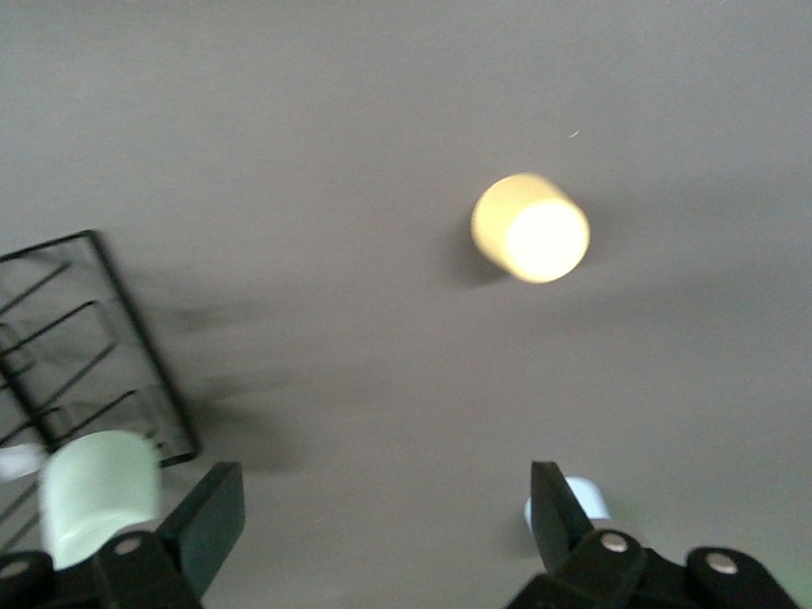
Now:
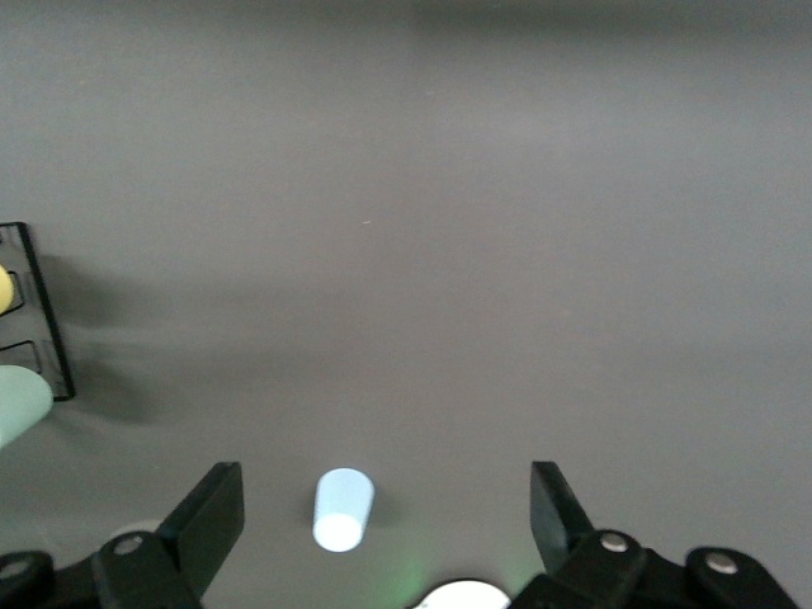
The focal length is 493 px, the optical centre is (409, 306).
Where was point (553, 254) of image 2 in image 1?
out of view
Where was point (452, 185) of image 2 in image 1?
[700, 50]
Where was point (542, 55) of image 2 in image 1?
out of view
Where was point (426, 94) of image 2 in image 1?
out of view
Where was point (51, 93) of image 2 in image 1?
[96, 25]
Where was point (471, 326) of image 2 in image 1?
[729, 257]
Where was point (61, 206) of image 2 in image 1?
[139, 195]
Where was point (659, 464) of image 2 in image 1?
out of view
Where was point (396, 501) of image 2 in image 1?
[631, 507]
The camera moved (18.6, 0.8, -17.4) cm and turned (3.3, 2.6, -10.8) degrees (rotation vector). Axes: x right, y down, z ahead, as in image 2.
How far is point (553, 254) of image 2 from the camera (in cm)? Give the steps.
Match in image 1: out of view, so can't triangulate
Estimated depth ≈ 59.2 cm
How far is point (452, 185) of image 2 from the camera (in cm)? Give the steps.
Match in image 1: (700, 50)
Lens distortion: small
Without the rotation = (700, 50) rotated by (-3.3, -2.6, 10.8) degrees = (702, 144)
Disparity in x = 702 − 452 = 250 px
Pixels from centre = 702 − 409 = 293 px
Depth = (focal length × move right − pixels from centre × move ahead) ÷ disparity = (493 × 18.6 − 293 × (-17.4)) ÷ 250 = (9169.8 − (-5098.2)) ÷ 250 = 14268 ÷ 250 = 57.1 cm
